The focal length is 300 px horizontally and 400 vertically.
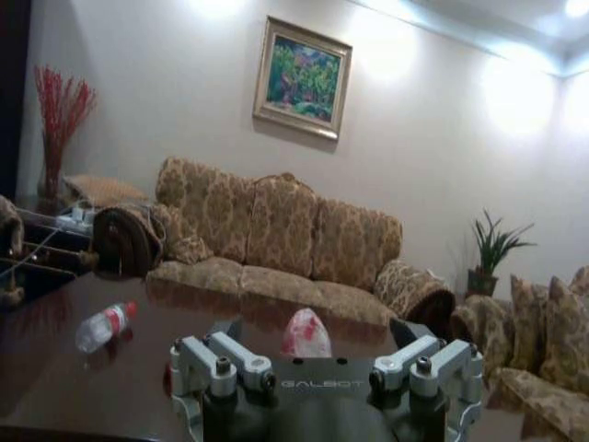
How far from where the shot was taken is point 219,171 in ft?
8.16

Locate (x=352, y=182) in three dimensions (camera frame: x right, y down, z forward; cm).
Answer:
(52.3, -31.3, 292.2)

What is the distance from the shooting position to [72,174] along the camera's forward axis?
2.57 metres

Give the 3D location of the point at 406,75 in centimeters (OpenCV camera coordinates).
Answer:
(105.5, -110.4, 292.2)

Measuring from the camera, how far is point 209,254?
2.27 meters

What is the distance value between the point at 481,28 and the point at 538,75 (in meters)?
0.75

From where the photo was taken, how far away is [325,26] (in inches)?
109.62

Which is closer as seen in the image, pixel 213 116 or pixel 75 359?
pixel 75 359

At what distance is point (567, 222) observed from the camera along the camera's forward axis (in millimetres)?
3244

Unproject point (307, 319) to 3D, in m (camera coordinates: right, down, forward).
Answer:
(0.029, 0.215, 0.921)

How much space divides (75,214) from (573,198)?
14.999ft

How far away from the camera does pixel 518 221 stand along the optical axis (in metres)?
3.20

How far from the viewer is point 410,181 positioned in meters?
3.00

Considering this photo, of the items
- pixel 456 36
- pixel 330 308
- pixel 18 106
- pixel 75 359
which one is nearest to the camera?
pixel 75 359

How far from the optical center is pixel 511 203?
3.17m

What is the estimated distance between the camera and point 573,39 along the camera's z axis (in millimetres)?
3028

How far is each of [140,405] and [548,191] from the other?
4.02m

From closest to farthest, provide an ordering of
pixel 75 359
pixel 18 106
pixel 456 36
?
1. pixel 75 359
2. pixel 18 106
3. pixel 456 36

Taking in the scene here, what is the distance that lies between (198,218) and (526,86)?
11.244ft

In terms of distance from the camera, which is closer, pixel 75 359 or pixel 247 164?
pixel 75 359

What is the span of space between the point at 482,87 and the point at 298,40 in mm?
1915

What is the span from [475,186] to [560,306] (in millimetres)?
1673

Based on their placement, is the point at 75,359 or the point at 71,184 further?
the point at 71,184
